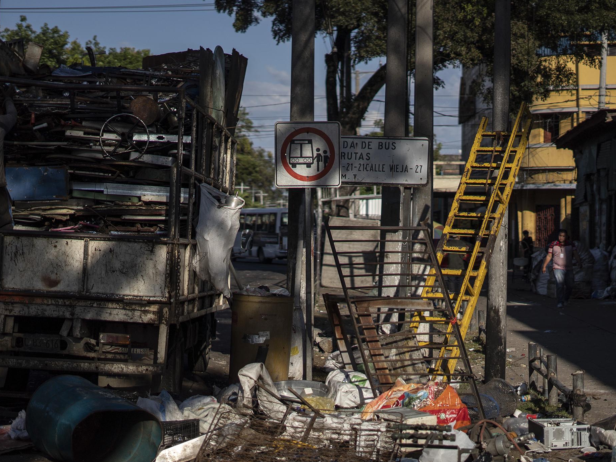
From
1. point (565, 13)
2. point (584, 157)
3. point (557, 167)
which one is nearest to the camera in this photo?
point (565, 13)

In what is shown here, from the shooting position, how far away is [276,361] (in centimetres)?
892

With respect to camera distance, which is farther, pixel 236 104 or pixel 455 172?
pixel 455 172

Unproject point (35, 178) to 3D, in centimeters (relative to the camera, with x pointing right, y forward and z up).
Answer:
(-269, 893, 52)

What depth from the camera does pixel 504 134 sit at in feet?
34.6

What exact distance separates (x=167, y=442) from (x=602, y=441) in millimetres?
3179

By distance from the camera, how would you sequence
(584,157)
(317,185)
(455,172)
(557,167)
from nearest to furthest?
(317,185) < (584,157) < (557,167) < (455,172)

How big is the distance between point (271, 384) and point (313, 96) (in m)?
3.11

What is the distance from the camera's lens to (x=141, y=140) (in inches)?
355

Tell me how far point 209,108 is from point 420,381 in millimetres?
3516

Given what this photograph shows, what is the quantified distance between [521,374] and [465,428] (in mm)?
3791

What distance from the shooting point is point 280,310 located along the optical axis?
29.2 feet

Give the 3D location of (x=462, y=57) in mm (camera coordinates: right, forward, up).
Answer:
(3671, 20954, 4128)

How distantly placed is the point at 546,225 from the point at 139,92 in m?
36.0

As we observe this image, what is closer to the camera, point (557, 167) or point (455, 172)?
point (557, 167)

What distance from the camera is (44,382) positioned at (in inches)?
297

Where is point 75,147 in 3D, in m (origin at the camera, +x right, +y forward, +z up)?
(-2.31, 8.97, 0.84)

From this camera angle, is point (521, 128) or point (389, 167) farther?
point (521, 128)

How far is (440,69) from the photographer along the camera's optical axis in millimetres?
22084

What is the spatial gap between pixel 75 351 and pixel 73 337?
0.12 metres

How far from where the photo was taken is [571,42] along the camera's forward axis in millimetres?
22197

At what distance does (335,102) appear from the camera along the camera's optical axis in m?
22.6

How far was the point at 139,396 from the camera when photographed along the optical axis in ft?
24.8
